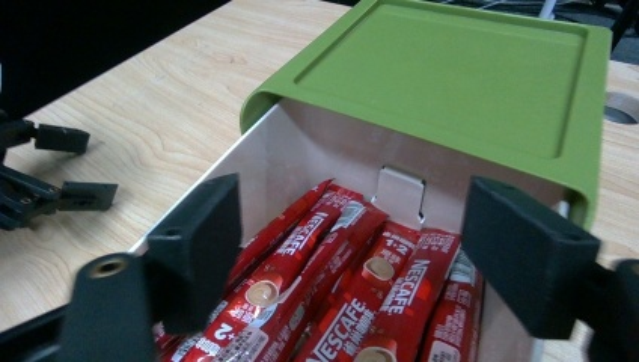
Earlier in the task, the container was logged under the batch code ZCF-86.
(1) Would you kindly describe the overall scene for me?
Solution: An open white container with a green lid folded back sits on a light wood-grain table, with red Nescafé sachets inside it. Dark gripper jaws are in the foreground on both sides of the container. Another dark gripper-like device is visible at the left edge.
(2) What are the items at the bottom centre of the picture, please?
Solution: Red Nescafé sachets
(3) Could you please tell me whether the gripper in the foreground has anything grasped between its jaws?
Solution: No, its dark jaws are spread apart and nothing appears to be grasped between them.
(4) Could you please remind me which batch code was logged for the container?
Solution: The container was logged under batch code ZCF-86.
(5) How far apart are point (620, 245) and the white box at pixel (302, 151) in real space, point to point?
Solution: 23.0 cm
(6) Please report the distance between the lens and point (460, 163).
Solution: 15.6 cm
